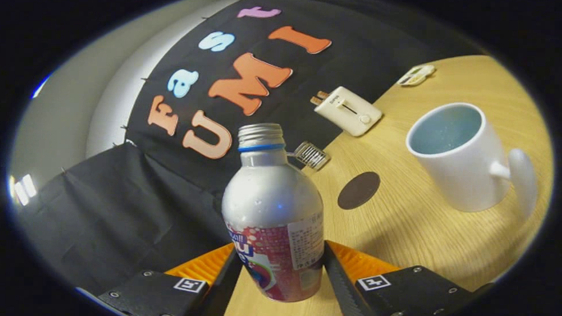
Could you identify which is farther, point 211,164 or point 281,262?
point 211,164

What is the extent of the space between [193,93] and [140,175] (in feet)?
2.55

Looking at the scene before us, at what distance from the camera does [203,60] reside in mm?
856

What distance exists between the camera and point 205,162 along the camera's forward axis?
3.937 feet

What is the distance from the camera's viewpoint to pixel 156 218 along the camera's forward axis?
0.95 m

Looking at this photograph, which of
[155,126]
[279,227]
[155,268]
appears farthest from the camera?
[155,126]

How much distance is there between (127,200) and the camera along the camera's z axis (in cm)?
89.4

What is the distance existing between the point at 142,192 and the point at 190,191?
14.63 inches

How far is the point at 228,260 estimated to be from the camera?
0.10 metres

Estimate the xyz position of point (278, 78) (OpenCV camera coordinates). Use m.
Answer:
(-0.008, -0.454, 0.846)

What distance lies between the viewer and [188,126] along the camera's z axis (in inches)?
42.53

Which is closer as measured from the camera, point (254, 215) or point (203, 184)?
point (254, 215)

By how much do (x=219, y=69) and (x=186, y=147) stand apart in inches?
24.85

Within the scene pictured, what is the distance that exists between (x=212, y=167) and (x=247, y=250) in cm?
119.9

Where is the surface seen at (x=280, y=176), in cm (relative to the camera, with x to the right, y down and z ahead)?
(0.0, 1.2, 10.2)

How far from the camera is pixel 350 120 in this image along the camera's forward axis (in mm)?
503

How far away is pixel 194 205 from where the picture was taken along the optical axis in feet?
3.87

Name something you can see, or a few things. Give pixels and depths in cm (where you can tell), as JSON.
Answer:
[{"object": "table", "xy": [419, 239]}, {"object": "dark coaster", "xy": [358, 190]}, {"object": "bottle", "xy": [274, 217], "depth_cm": 9.1}, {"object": "white cup", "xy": [457, 157]}]
